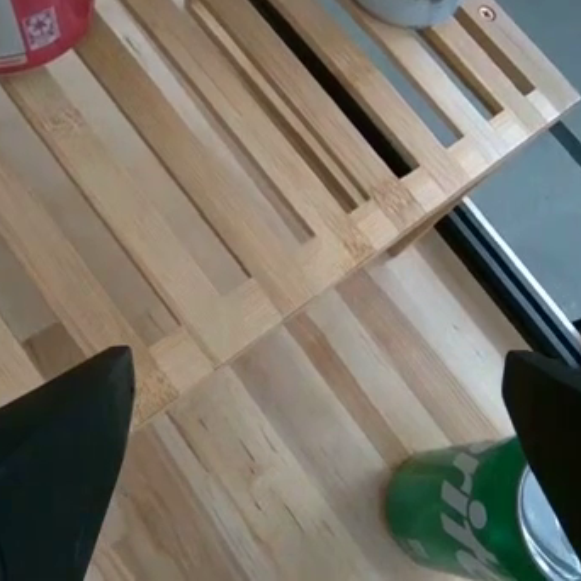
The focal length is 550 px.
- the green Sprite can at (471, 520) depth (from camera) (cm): 23.5
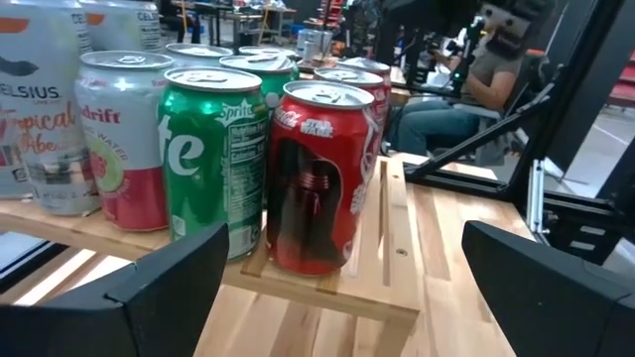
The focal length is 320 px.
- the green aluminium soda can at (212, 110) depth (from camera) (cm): 16.8
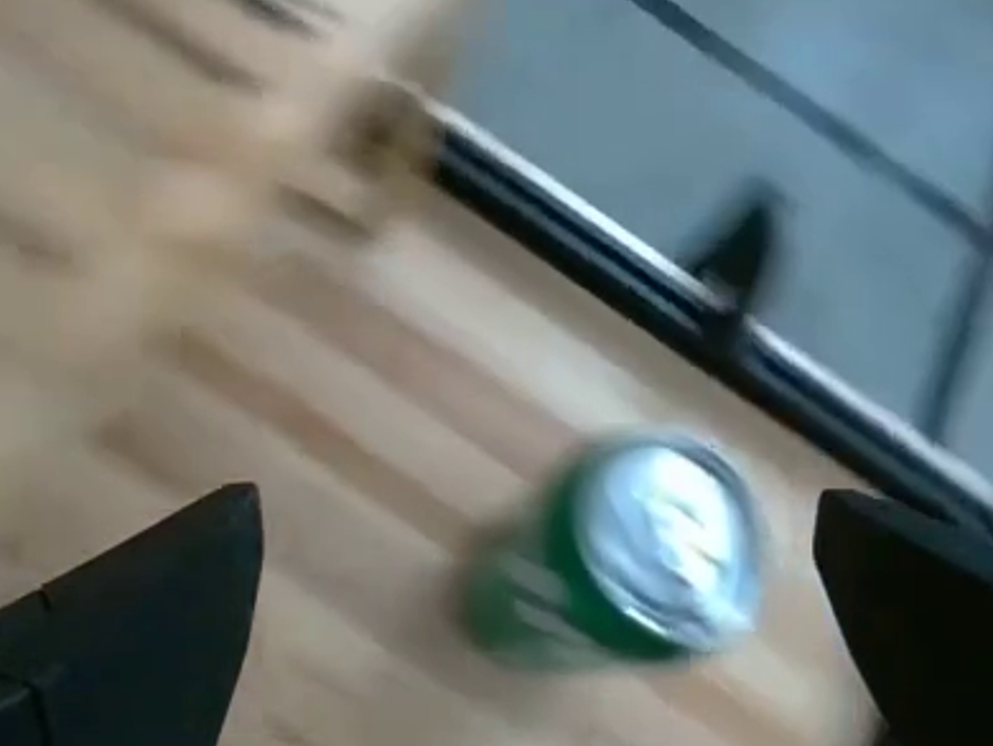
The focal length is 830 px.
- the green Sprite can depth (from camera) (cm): 21.2
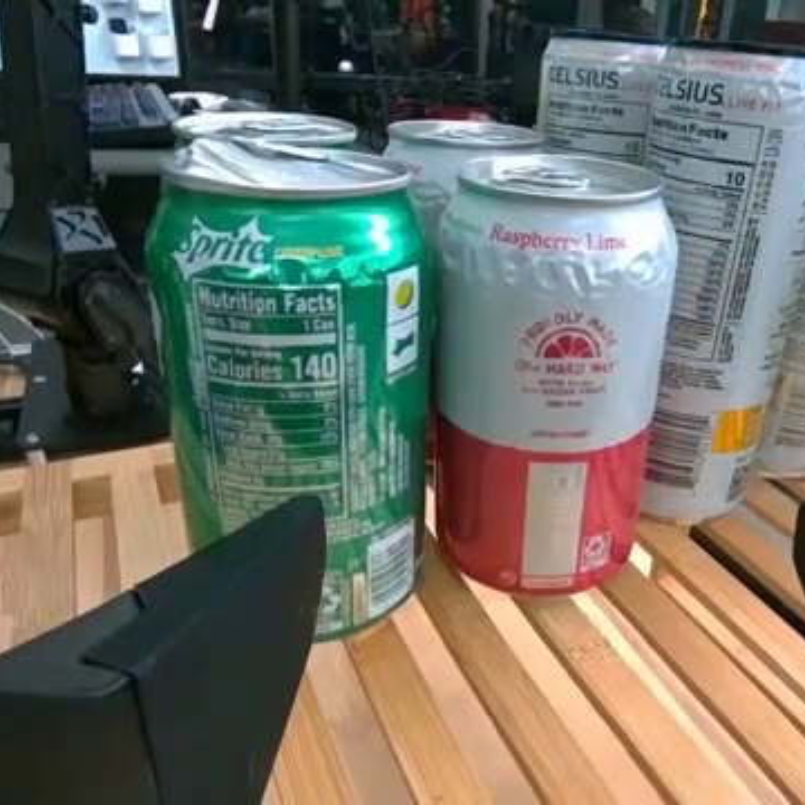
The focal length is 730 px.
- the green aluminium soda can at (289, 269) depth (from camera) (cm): 14.7
